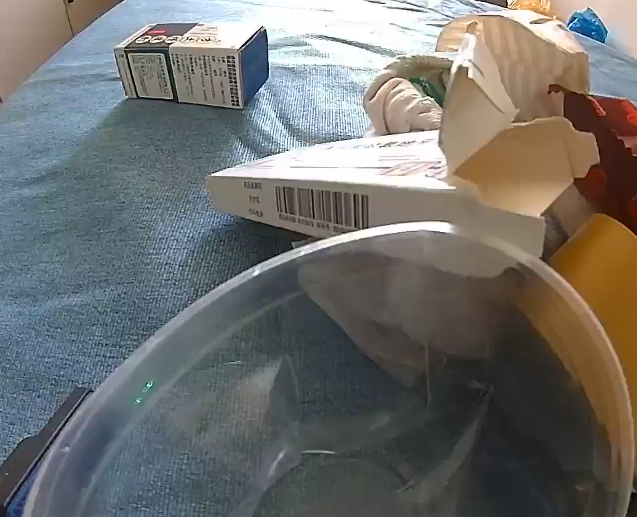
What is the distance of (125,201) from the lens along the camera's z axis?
153mm

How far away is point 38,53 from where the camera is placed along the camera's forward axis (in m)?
0.86

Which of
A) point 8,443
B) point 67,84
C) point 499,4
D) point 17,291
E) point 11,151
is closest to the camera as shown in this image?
point 8,443

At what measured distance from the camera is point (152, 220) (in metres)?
0.15

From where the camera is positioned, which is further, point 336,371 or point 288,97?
point 288,97

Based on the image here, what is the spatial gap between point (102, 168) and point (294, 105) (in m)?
0.10

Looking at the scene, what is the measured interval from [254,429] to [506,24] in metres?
0.14

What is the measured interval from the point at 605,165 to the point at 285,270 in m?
0.09

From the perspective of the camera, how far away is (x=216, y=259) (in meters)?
0.14

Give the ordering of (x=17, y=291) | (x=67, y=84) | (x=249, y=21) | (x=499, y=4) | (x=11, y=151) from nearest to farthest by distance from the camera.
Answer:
(x=17, y=291) → (x=11, y=151) → (x=67, y=84) → (x=249, y=21) → (x=499, y=4)

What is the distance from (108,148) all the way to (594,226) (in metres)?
0.20

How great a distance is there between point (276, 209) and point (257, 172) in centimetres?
1.7

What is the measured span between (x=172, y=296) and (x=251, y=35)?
0.14 m

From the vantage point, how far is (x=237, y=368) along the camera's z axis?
0.371ft

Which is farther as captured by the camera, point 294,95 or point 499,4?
point 499,4

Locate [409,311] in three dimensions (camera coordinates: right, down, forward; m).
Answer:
(0.022, 0.012, 0.096)

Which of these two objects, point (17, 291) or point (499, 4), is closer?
point (17, 291)

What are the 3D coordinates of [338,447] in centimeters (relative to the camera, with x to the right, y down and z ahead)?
(0.6, 5.1, 10.3)

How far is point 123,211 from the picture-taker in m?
0.15

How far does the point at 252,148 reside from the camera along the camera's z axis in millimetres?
178

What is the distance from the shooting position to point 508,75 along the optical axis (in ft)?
0.33

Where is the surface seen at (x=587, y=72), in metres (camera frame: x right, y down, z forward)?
(0.077, -0.052, 0.089)

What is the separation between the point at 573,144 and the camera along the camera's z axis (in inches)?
3.09
